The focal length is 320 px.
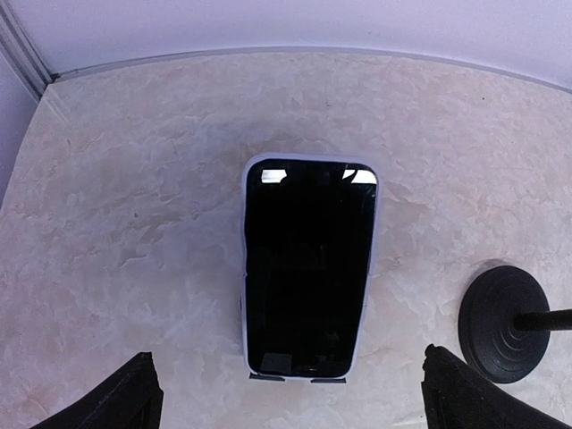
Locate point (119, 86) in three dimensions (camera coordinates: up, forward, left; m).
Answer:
(0.160, 0.333, 0.208)

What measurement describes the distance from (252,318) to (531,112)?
465 mm

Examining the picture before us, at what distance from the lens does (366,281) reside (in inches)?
6.94

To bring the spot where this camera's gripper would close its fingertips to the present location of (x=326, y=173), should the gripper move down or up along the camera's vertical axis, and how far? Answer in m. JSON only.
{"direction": "up", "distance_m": 0.072}

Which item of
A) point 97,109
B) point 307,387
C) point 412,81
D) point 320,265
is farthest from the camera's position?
point 412,81

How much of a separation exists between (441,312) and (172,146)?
298 mm

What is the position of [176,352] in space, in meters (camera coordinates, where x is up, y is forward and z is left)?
(-0.109, 0.225, 0.088)

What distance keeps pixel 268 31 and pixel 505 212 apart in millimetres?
359

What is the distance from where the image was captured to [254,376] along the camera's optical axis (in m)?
0.20

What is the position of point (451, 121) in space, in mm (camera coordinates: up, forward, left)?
(109, 326, -194)

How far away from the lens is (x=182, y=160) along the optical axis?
0.958 ft

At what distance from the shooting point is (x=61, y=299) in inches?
9.19

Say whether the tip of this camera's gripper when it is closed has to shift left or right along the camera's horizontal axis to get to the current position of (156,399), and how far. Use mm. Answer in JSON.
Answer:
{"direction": "left", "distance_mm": 47}

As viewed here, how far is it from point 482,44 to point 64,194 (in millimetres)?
585

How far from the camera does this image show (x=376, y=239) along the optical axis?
0.878 feet

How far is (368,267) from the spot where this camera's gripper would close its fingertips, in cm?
9.4

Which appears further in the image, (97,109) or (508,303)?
(97,109)

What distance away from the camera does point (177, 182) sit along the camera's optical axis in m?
0.28

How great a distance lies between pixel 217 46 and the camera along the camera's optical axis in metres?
0.38

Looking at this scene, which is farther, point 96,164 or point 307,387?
point 96,164

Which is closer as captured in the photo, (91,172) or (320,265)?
(320,265)

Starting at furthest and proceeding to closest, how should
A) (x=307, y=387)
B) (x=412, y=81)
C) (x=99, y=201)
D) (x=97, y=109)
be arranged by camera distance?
(x=412, y=81), (x=97, y=109), (x=99, y=201), (x=307, y=387)

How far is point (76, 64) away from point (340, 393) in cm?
53.5

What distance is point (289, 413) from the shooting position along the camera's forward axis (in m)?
0.21

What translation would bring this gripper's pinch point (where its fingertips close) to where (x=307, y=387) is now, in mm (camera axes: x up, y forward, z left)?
(-82, 125, -15)

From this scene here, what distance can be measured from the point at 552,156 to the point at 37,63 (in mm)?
750

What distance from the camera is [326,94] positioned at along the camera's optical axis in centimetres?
33.1
